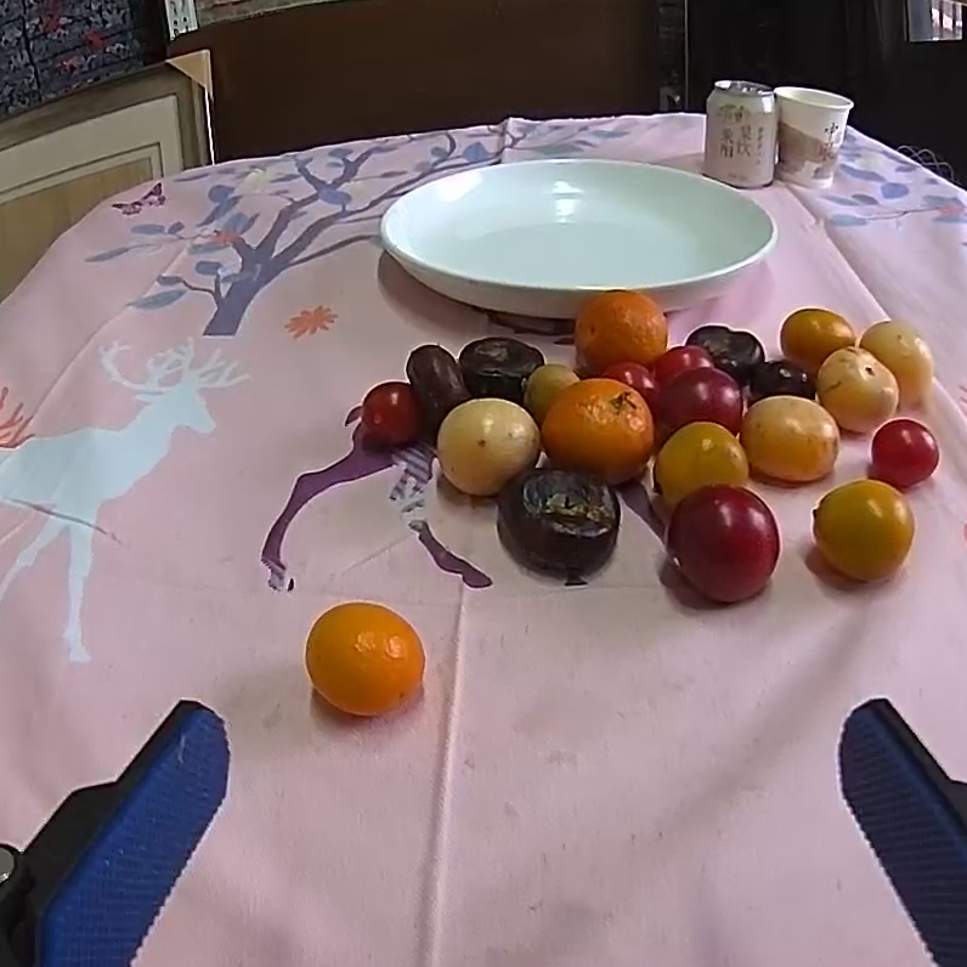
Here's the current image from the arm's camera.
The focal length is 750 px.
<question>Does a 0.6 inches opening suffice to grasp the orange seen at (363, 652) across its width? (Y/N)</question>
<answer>N</answer>
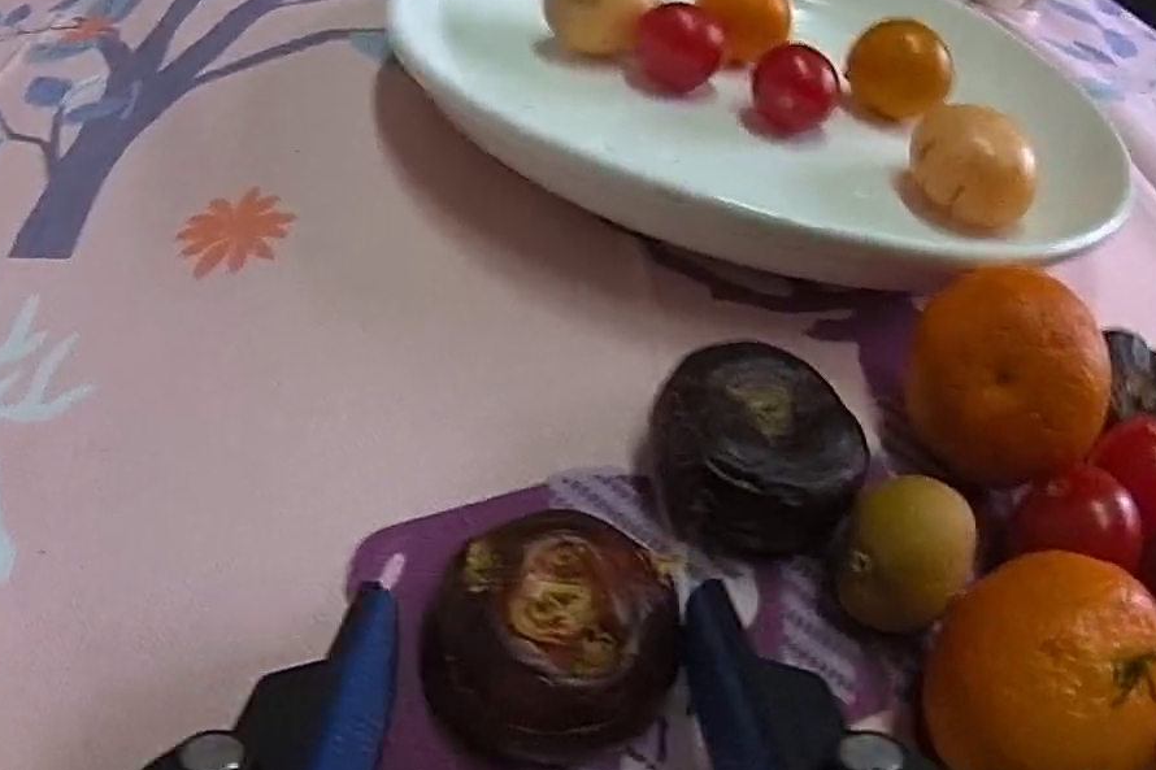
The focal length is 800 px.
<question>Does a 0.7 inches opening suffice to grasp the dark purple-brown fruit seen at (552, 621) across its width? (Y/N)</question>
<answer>N</answer>
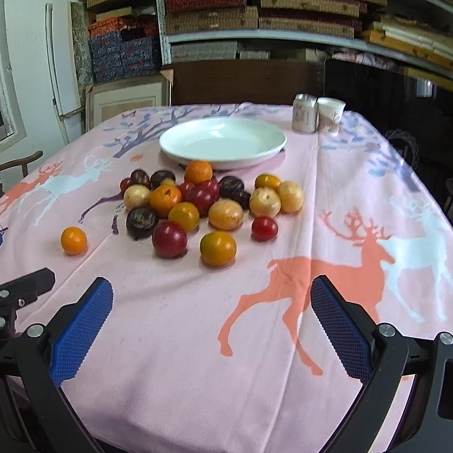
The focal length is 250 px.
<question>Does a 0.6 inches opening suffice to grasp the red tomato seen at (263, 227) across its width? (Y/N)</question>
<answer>N</answer>
